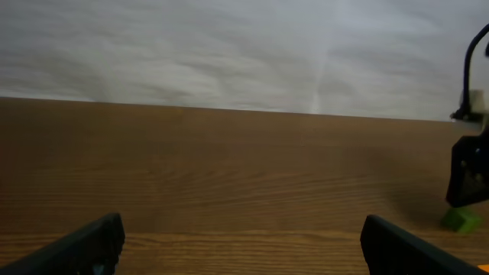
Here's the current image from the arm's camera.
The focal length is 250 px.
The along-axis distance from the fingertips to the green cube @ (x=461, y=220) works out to 201 mm.
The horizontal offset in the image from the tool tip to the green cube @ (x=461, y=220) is 294 mm to the right.
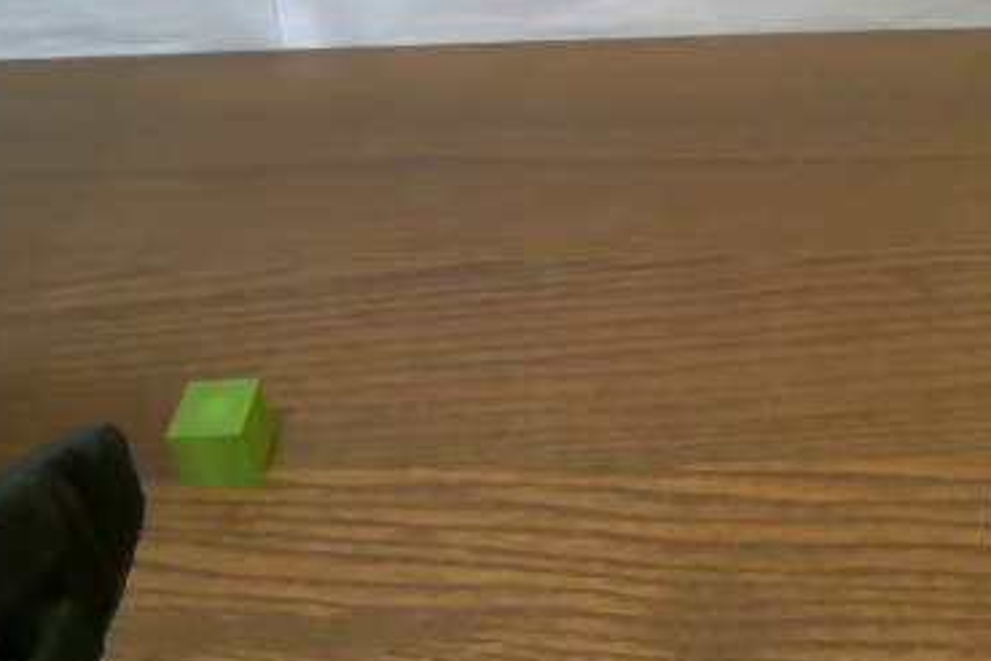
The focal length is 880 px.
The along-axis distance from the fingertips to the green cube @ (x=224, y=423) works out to 160 mm.
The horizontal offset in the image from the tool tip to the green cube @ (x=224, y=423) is 123 mm to the left.
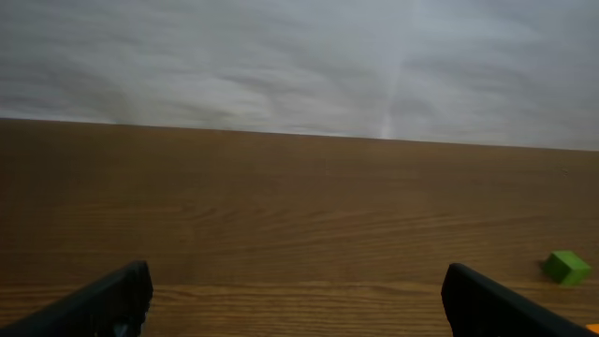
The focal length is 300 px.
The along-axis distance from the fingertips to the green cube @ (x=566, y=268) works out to 201 mm.
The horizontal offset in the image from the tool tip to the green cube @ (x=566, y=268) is 294 mm to the right.
